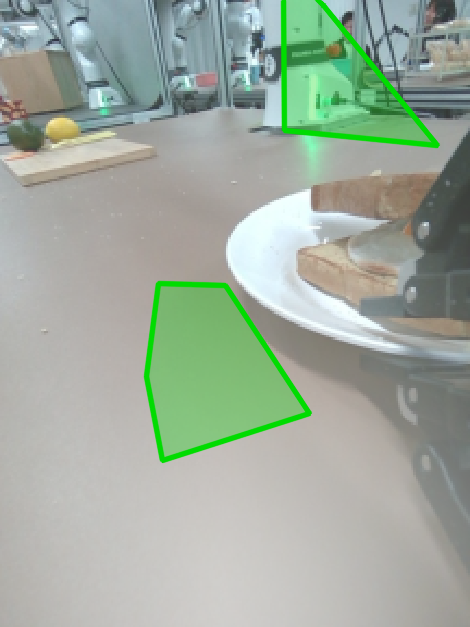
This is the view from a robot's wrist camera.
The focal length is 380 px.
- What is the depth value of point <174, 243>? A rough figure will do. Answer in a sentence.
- The camera sees point <174, 243> at a depth of 0.33 m.
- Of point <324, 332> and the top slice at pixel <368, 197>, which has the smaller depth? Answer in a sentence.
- The nearer to the camera, of point <324, 332> and the top slice at pixel <368, 197>, is point <324, 332>.
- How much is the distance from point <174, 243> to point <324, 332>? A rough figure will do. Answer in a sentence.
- The distance separating point <174, 243> and point <324, 332> is roughly 0.22 m.
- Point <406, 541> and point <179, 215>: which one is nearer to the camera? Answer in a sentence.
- Comparing how far point <406, 541> and point <179, 215> are from the camera, the nearer is point <406, 541>.
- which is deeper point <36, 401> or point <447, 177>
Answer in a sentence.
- As for point <36, 401> and point <447, 177>, the farther away is point <36, 401>.
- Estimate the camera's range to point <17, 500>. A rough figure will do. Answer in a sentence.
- Point <17, 500> is at a depth of 0.14 m.
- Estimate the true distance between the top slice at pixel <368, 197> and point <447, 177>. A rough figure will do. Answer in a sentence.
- The Euclidean distance from the top slice at pixel <368, 197> to point <447, 177> measures 0.09 m.
